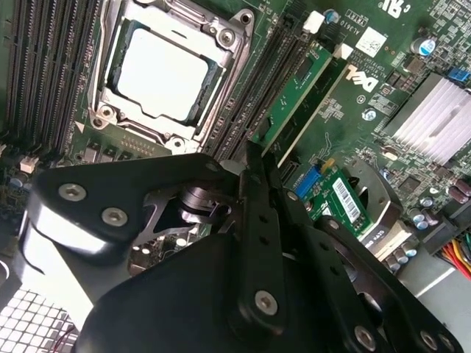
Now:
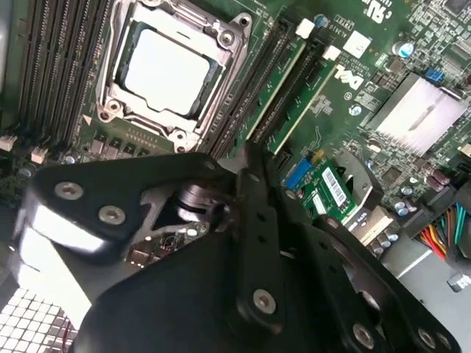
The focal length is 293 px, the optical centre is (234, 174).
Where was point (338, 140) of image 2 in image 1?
[350, 147]
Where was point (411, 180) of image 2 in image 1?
[431, 191]
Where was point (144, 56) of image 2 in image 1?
[137, 58]
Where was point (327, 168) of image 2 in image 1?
[338, 179]
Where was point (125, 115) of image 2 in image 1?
[119, 121]
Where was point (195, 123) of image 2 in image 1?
[194, 129]
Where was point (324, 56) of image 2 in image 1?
[334, 55]
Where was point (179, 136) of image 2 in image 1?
[177, 143]
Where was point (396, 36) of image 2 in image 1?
[415, 32]
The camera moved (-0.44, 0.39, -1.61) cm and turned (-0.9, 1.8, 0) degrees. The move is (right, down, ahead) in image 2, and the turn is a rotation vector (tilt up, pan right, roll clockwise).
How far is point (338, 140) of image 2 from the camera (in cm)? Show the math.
Same point in image 1: (350, 147)
Lens distortion: small
Corrected for the turn = (350, 147) rotated by (0.9, -1.8, 0) degrees = (340, 143)
Parallax in y = 143 - 140 = 3 px, too small to triangulate
Depth ≈ 21.1 cm
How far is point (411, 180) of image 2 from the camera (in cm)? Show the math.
Same point in image 1: (431, 191)
Lens distortion: small
Corrected for the turn = (431, 191) rotated by (0.9, -1.8, 0) degrees = (418, 186)
Parallax in x = 418 - 411 = 7 px, too small to triangulate
Depth ≈ 23.1 cm
